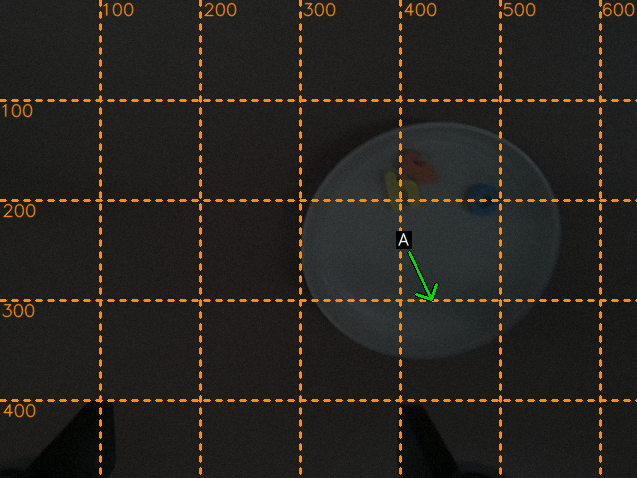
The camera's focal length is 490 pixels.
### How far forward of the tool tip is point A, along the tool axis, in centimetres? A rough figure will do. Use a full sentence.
For the fingertips to be even with point A, the arm must advance 25 cm.

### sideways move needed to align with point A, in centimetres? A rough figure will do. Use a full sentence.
Compared with the fingertips, point A sits off to the side by 13 cm to the right.

